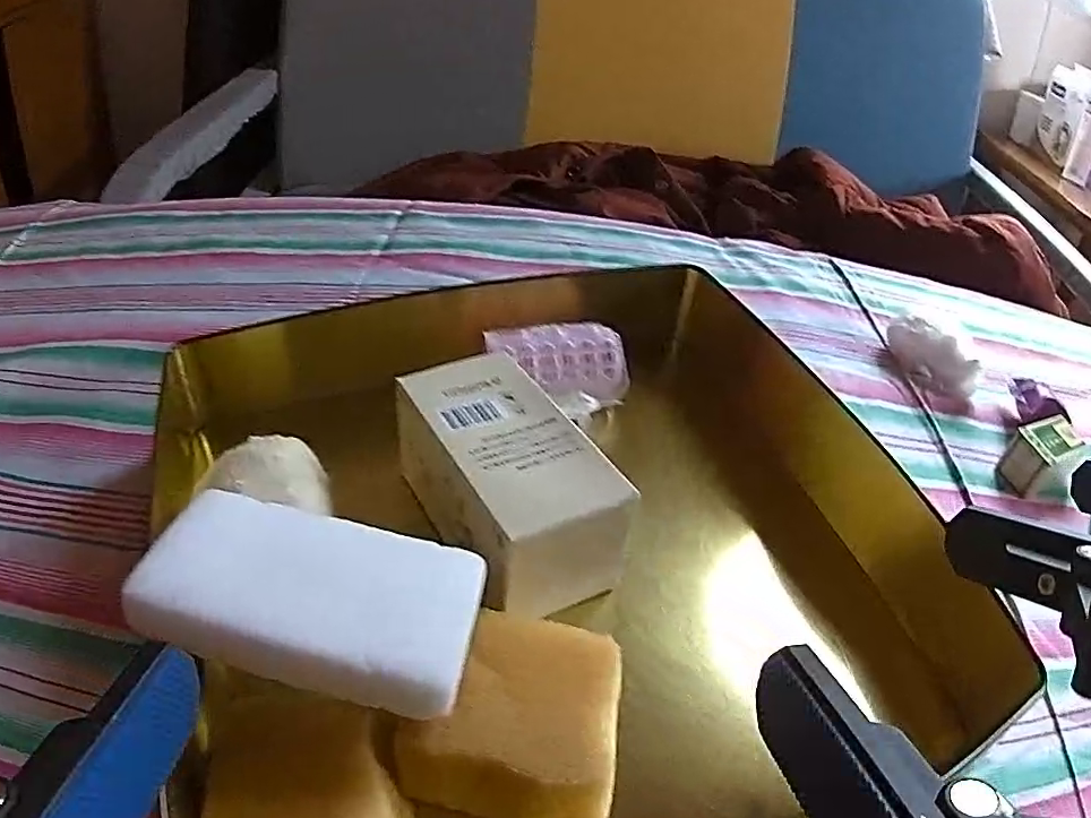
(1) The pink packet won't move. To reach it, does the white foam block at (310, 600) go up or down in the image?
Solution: Up
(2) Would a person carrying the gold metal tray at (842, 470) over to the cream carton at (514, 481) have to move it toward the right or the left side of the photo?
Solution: Left
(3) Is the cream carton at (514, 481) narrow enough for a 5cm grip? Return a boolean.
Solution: False
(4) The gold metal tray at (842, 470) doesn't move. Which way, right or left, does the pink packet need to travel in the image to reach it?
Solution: Right
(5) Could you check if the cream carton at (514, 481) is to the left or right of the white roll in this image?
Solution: Right
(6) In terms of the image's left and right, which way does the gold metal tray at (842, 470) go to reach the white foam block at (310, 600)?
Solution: Left
